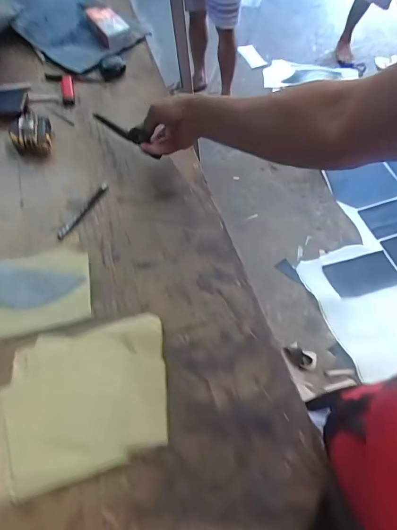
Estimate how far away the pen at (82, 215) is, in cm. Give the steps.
Edges: (108, 185), (57, 239)
Actual span across the view ≈ 12.7 cm
Span in pixels = √((108 − 57)² + (239 − 185)²) = 74 px
Focal length ≈ 350 px
Depth = focal length × actual span ÷ span in pixels = 350 × 12.7 ÷ 74 = 60.1 cm
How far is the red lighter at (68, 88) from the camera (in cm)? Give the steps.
Edges: (65, 74), (69, 106)
Actual span across the view ≈ 6.8 cm
Span in pixels = √((69 − 65)² + (106 − 74)²) = 32 px
Depth = focal length × actual span ÷ span in pixels = 350 × 6.8 ÷ 32 = 74.4 cm
